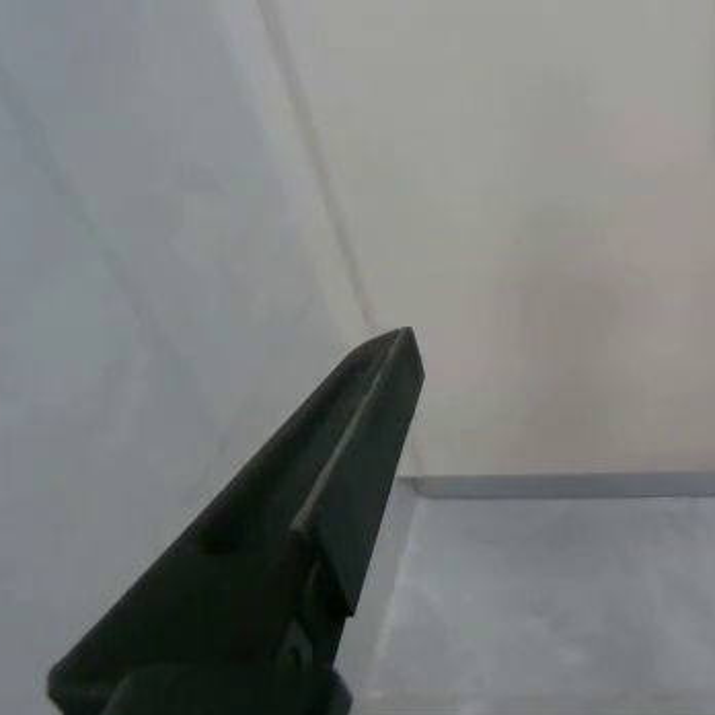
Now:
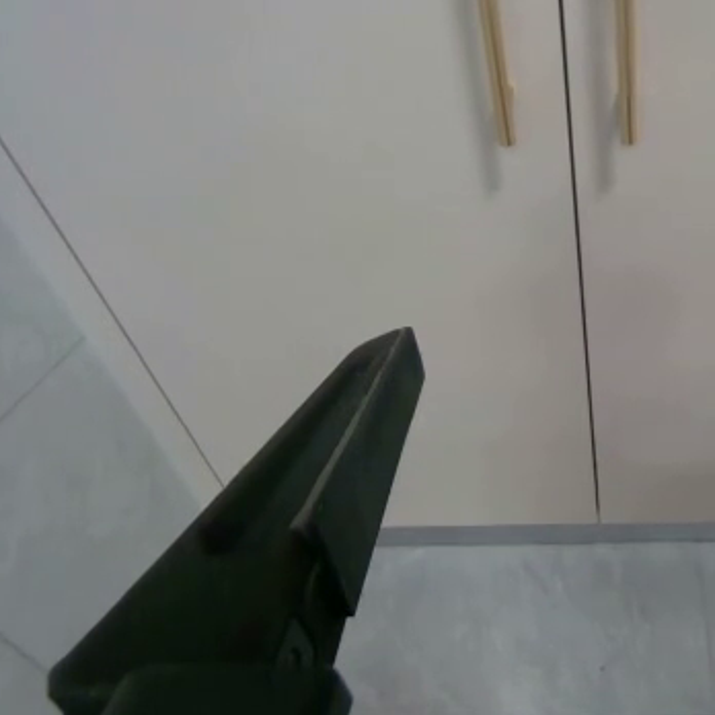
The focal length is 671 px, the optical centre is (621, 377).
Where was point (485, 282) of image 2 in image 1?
[702, 233]
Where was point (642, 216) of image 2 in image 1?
out of view
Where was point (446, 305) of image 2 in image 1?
[662, 254]
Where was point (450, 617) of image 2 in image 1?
[605, 561]
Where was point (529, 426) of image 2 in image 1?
[708, 372]
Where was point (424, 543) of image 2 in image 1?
[569, 496]
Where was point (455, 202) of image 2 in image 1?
[692, 157]
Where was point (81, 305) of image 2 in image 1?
[325, 253]
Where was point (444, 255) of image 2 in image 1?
[671, 207]
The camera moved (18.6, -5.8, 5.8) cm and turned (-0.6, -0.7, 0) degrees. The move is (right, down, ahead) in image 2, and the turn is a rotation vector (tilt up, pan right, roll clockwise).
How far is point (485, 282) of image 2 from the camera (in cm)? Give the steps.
Same point in image 1: (702, 233)
Lens distortion: small
Corrected for the turn = (702, 233) rotated by (0.6, 0.7, 0) degrees = (711, 225)
Parallax in x = 711 - 485 = 226 px
Pixels from centre = 711 - 621 = 90 px
Depth = (focal length * move right - pixels from centre * move ahead) / parallax = (671 * 18.6 - 90 * 5.8) / 226 = (12480.6 - 522) / 226 = 11958.6 / 226 = 52.9 cm
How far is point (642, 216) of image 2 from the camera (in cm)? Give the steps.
Same point in image 1: out of view, so can't triangulate
Estimated depth ~ 49.2 cm
